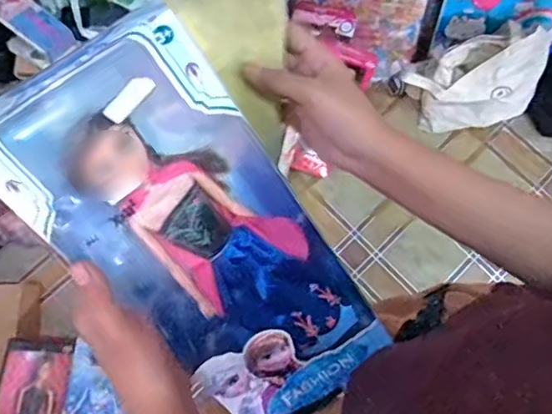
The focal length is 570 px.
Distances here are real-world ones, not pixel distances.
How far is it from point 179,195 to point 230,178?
44mm

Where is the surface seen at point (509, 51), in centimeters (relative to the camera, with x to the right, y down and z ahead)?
(50.6, -33.6, 117.9)

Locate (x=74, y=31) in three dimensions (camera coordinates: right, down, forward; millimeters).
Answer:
(-412, -366, 1182)

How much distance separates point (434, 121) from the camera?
1.39m

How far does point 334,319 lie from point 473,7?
1.04m

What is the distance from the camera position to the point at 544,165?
138.4cm

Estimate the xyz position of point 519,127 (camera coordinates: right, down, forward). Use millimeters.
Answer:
(624, -204, 1407)

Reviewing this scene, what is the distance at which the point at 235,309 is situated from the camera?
1.333 ft

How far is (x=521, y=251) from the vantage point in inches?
16.12

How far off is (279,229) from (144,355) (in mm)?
123

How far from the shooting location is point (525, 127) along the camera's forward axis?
1.41m

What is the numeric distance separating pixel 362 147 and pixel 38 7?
38.77 inches

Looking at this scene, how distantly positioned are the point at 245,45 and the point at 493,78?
3.232ft

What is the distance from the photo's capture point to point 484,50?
1.24 m

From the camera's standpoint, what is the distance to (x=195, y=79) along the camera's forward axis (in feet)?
1.01

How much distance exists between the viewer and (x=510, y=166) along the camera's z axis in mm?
1406

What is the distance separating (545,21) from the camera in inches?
48.89

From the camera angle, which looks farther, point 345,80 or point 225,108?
point 345,80

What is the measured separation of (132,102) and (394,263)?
1.13 m
